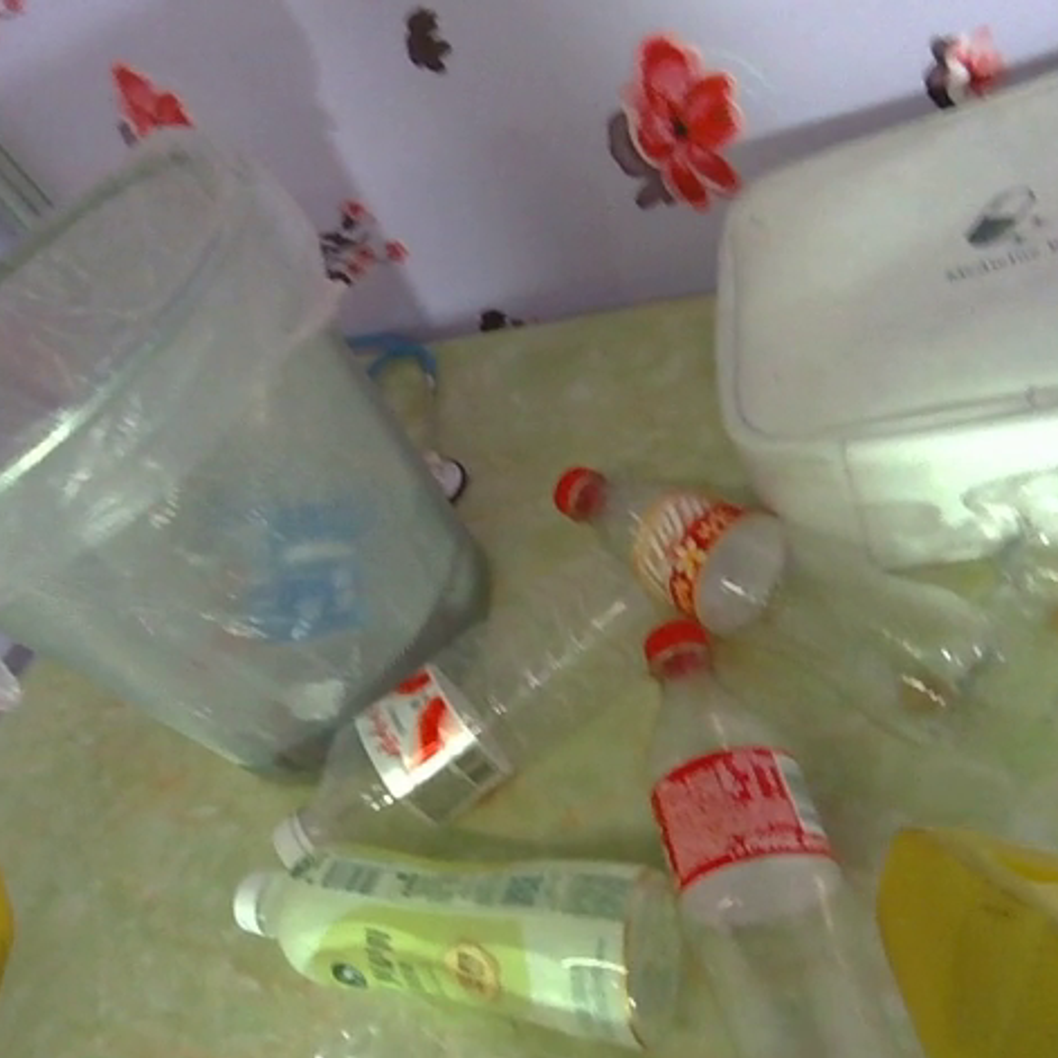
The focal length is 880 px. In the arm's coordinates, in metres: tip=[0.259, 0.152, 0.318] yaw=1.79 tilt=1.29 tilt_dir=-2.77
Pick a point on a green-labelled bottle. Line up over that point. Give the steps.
Green-labelled bottle: at (463, 955)
Going straight down, the gripper lands: below the picture
Offset right in the picture ≈ -0.122 m
Offset up in the picture ≈ 0.098 m
Picture right, in the arm's axes = (cos(yaw), sin(yaw)) = (cos(1.79), sin(1.79)) = (-0.217, 0.976)
Picture up, in the arm's axes = (-sin(yaw), cos(yaw)) = (-0.976, -0.217)
Move = offset right × picture right + offset up × picture up = -0.122 × (-0.217, 0.976) + 0.098 × (-0.976, -0.217) = (-0.069, -0.140) m
New position = tip + move = (0.259, 0.152) + (-0.069, -0.140) = (0.190, 0.012) m
Length of the move = √((-0.069)² + (-0.140)²) = 0.156 m
Lined up to begin with (within 0.02 m)? 0.156 ≥ 0.02, so no
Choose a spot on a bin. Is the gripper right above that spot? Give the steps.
Bin: at (126, 495)
Going straight down, the gripper lands: below the picture
Offset right in the picture ≈ -0.161 m
Offset up in the picture ≈ 0.214 m
Picture right, in the arm's axes = (cos(yaw), sin(yaw)) = (cos(1.79), sin(1.79)) = (-0.217, 0.976)
Picture up, in the arm's axes = (-sin(yaw), cos(yaw)) = (-0.976, -0.217)
Move = offset right × picture right + offset up × picture up = -0.161 × (-0.217, 0.976) + 0.214 × (-0.976, -0.217) = (-0.174, -0.204) m
New position = tip + move = (0.259, 0.152) + (-0.174, -0.204) = (0.085, -0.052) m
Length of the move = √((-0.174)² + (-0.204)²) = 0.268 m
Lined up (within 0.02 m)? 0.268 ≥ 0.02, so no
